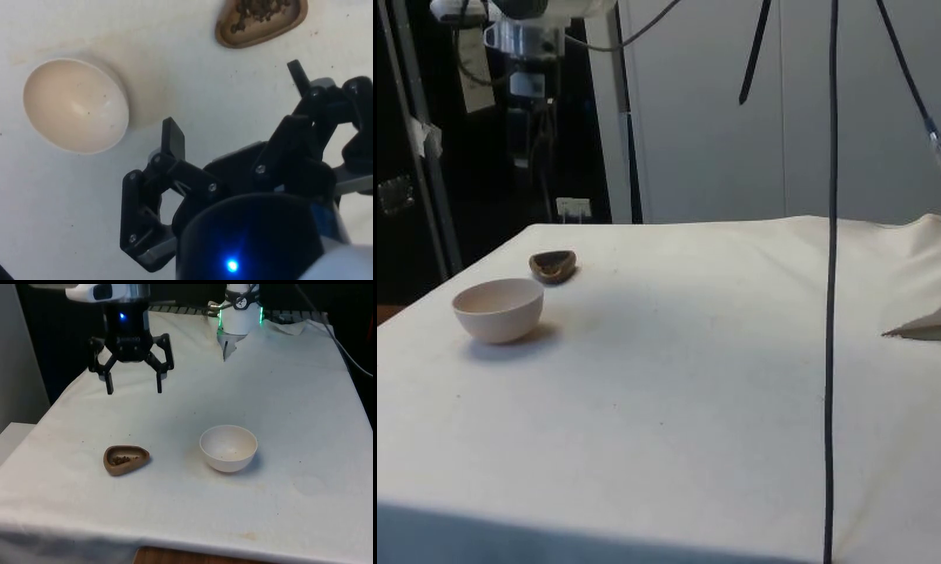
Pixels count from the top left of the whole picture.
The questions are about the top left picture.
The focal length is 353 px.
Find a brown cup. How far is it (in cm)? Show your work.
Pixel: (257, 22)
Edges: (216, 24), (299, 24)
Apparent size = 299 - 216 = 83 px
True size ≈ 8.5 cm
Depth = focal length × true size / apparent size = 353 × 8.5 / 83 = 36.2 cm
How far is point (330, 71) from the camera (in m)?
0.406
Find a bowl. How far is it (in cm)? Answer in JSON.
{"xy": [74, 104], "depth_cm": 44.9}
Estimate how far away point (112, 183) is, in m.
0.525
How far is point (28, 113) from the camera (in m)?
0.404
